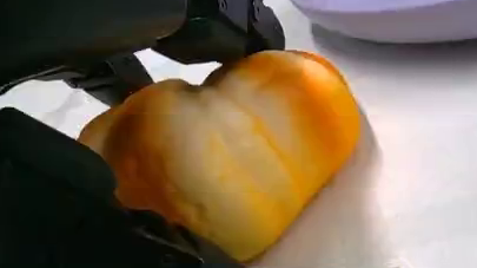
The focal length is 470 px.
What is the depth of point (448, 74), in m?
0.163
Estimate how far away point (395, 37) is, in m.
0.172
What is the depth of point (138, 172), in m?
0.123
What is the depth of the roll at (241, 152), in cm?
13.1
